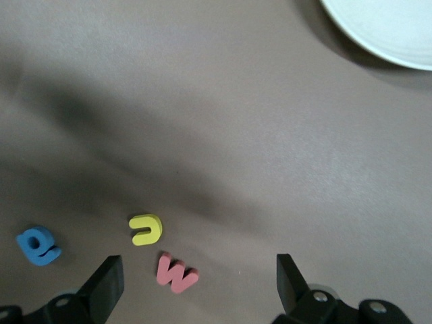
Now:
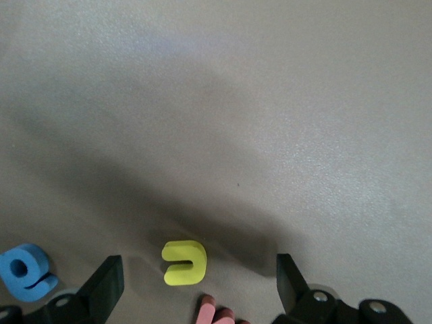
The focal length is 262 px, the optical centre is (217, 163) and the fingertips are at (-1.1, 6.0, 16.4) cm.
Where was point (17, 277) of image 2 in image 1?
[33, 248]
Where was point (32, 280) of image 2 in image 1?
[43, 250]
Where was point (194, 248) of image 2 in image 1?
[152, 219]
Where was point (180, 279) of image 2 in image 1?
[143, 241]
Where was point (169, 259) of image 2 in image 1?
[134, 227]
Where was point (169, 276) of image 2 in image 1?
[135, 239]
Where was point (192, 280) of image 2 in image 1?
[152, 240]
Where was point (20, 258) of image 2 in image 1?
[34, 235]
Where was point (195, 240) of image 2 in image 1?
[153, 213]
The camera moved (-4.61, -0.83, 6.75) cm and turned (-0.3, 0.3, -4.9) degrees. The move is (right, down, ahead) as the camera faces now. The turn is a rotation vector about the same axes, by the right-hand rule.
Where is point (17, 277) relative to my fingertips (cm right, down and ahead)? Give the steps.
In image 1: (33, 248)
Lens distortion: small
With the camera's turn undone = (33, 248) rotated by (0.3, -0.3, 4.9) degrees = (25, 231)
Parallax in y = 231 − 277 = -46 px
Pixels from centre = 231 − 163 = 68 px
Depth = (focal length × move down − pixels from centre × move ahead) ÷ parallax = (262 × (-0.83) − 68 × 6.75) ÷ (-46) = (-217.46 − 459) ÷ (-46) = -676.46 ÷ (-46) = 14.7 cm
Right of the camera = (x − centre x) × depth ÷ focal length = (17 − 217) × 14.7 ÷ 262 = -11.2 cm
Down from the camera = (y − centre y) × depth ÷ focal length = (277 − 163) × 14.7 ÷ 262 = 6.4 cm
Offset = (right, down, depth) − fingertips = (-11.2, 6.4, 14.7) − (-1.1, 6.0, 16.4) = (-10.1, 0.4, -1.7) cm
Between the fingers? no
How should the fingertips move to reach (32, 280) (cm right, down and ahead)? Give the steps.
In image 1: (43, 250)
Lens distortion: small
With the camera's turn undone = (43, 250) rotated by (0.3, -0.3, 4.9) degrees = (35, 234)
Parallax in y = 234 − 280 = -46 px
Pixels from centre = 234 − 163 = 71 px
Depth = (focal length × move down − pixels from centre × move ahead) ÷ parallax = (262 × (-0.83) − 71 × 6.75) ÷ (-46) = (-217.46 − 479.25) ÷ (-46) = -696.71 ÷ (-46) = 15.1 cm
Right of the camera ≈ -10.8 cm
Down from the camera ≈ 6.9 cm
Offset = (right, down, depth) − fingertips = (-10.8, 6.9, 15.1) − (-1.1, 6.0, 16.4) = (-9.7, 0.9, -1.3) cm
Between the fingers? no
